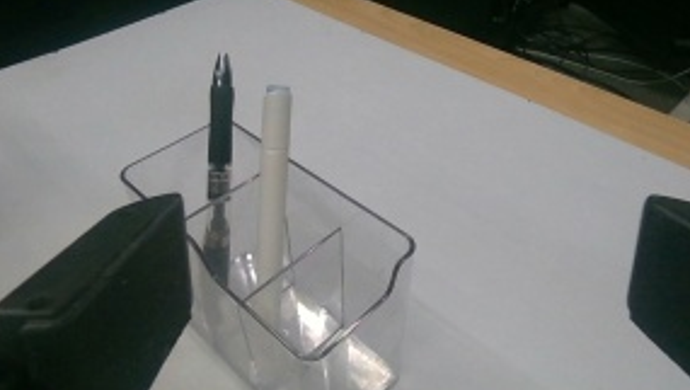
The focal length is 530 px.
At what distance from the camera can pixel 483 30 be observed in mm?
1752

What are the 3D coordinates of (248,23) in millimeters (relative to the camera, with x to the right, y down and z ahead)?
(-108, -192, 584)

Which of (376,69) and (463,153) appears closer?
(463,153)

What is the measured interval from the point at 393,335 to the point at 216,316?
7.9 cm

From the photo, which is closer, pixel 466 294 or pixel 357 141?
pixel 466 294

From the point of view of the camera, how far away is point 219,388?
26.8cm

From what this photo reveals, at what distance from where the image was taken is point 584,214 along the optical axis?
0.360m

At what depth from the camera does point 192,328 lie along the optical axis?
0.293 meters

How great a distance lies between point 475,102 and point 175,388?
0.332 metres

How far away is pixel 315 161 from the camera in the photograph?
1.328 ft

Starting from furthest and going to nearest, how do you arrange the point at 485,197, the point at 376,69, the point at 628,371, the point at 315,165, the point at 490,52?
the point at 490,52 → the point at 376,69 → the point at 315,165 → the point at 485,197 → the point at 628,371

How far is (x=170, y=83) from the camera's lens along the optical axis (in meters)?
0.489

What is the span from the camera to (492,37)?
5.947ft

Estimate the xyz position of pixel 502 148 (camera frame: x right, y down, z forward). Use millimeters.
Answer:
(124, -36, 413)

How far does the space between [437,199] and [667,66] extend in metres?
1.802

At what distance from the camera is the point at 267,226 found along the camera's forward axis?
9.53 inches

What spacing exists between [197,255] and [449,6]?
1655 millimetres

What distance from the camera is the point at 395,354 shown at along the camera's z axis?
24.8 cm

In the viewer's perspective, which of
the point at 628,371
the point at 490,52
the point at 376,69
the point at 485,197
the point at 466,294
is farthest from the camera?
the point at 490,52

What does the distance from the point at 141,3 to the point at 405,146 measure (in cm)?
73.6

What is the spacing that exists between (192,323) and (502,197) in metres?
0.223

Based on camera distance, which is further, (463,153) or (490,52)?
(490,52)

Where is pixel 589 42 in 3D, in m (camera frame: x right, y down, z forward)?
(0.943, -0.588, 1.997)
